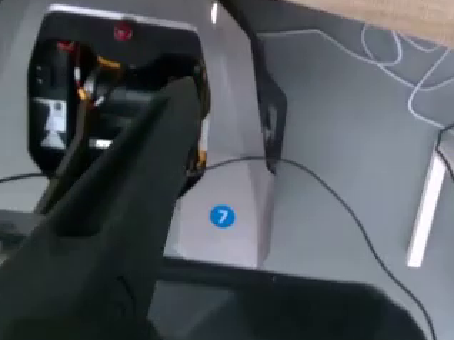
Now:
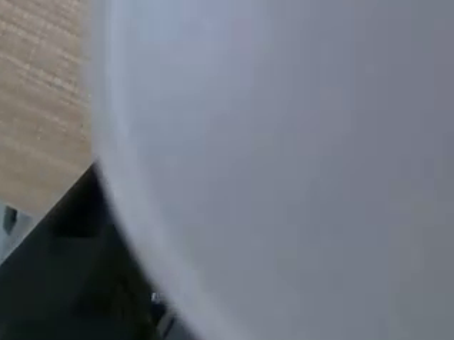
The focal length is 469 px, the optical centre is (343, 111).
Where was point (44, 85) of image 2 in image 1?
out of view
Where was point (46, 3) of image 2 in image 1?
out of view
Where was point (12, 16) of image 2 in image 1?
out of view
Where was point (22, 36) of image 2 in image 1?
out of view
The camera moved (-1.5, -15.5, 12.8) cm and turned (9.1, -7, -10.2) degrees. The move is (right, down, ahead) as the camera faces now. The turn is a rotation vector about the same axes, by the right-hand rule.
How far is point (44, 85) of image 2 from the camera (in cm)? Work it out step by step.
In image 1: out of view, so can't triangulate
Depth ≈ 20.7 cm
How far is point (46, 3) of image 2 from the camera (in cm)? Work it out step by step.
In image 1: out of view, so can't triangulate
Depth ≈ 20.4 cm
